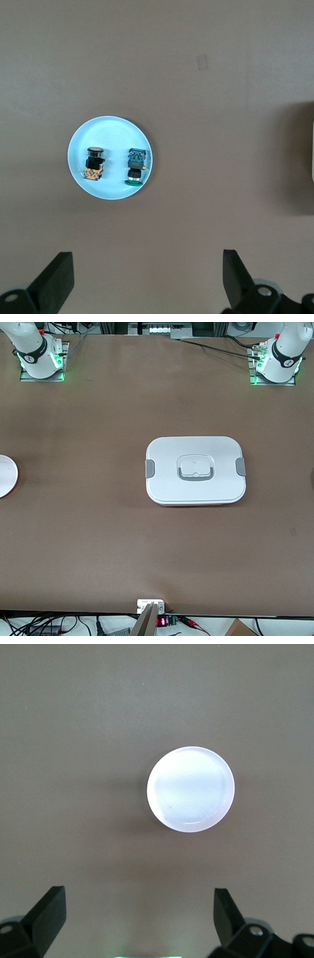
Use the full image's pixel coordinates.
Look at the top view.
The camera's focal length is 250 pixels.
The orange switch at x=93, y=164 right of the gripper? True or false? false
The blue plate at x=112, y=131 right of the gripper? True or false? false
Wrist camera view: which way, up or down, to aim the gripper at the orange switch at x=93, y=164? up
How far must I push the gripper forward so the fingertips line up with the orange switch at x=93, y=164? Report lengths in meters. 0.381
Along the gripper frame's vertical axis, how far is the blue plate at x=112, y=131 from where the gripper points? Report lengths in meters. Positive means down. -0.090
